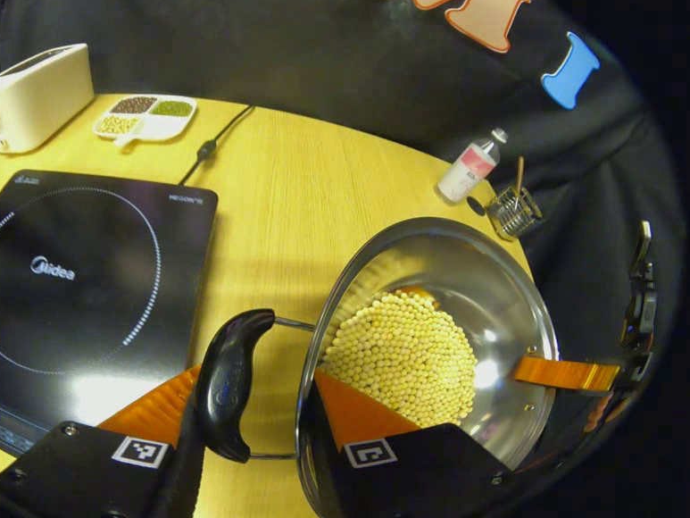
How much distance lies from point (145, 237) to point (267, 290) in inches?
5.48

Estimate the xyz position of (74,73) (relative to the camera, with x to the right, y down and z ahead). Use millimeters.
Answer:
(-412, -371, 208)

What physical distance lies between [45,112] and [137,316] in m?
0.419

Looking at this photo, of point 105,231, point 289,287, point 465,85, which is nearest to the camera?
point 105,231

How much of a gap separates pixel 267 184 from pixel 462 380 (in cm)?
35.6

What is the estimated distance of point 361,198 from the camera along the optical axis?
1.424 ft

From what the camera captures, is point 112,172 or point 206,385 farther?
point 112,172

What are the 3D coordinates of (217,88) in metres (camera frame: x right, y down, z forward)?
(-0.214, -0.372, 0.412)

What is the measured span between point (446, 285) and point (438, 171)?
454 mm

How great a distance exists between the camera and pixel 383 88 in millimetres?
448

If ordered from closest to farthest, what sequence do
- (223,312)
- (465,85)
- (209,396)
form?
(209,396) → (223,312) → (465,85)

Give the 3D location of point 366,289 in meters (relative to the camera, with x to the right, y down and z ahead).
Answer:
(0.017, 0.026, 0.212)

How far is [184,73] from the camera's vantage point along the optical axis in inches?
14.27

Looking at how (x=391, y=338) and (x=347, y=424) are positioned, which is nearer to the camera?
(x=347, y=424)

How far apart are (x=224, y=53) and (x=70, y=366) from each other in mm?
562

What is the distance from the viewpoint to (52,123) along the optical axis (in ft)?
0.707

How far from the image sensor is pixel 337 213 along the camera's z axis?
1.295ft

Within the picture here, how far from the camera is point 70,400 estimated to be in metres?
0.109

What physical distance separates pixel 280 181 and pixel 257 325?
0.316 meters

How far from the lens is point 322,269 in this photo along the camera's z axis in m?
0.336

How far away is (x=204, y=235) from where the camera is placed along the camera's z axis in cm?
23.7

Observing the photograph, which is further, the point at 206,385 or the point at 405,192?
the point at 405,192

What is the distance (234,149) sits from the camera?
1.248 ft
